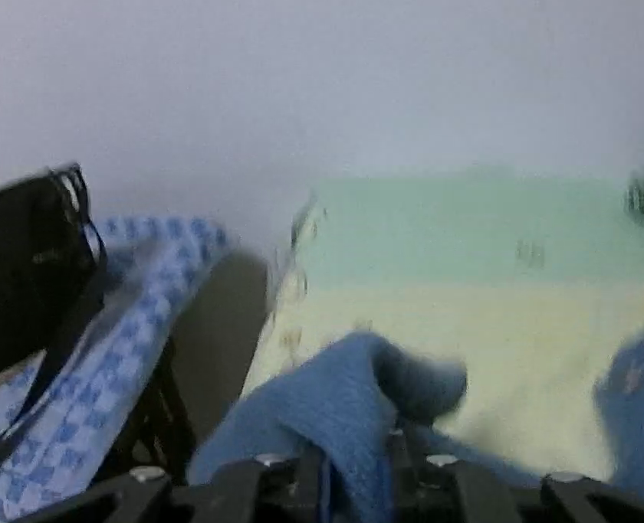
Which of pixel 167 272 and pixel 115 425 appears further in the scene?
pixel 167 272

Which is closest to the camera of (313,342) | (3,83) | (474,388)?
(474,388)

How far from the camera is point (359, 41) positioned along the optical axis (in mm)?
648

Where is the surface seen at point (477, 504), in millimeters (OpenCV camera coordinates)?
(24, 37, 80)

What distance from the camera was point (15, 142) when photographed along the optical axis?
2.539 feet

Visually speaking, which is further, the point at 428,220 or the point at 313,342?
the point at 428,220

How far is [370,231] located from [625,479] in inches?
15.44

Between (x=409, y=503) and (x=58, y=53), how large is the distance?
2.571 feet

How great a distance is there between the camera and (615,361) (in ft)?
1.38

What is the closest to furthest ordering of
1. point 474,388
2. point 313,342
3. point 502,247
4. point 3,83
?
point 474,388 → point 313,342 → point 502,247 → point 3,83

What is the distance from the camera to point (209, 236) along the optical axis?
69.2cm

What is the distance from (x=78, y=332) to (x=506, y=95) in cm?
55.3

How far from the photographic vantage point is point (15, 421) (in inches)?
17.42

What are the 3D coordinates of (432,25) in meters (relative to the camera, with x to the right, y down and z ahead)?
(0.126, -0.280, 0.625)

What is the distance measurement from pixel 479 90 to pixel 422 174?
0.14 meters

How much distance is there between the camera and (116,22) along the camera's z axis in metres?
0.66

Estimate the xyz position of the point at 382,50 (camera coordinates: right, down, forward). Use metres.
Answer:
(0.070, -0.253, 0.650)

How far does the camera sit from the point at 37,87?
0.72 meters

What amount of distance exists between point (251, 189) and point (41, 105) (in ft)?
1.11

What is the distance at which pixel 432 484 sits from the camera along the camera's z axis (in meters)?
0.10

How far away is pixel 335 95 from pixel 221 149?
0.559ft

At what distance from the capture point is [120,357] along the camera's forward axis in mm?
515

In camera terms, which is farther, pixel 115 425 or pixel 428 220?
pixel 428 220
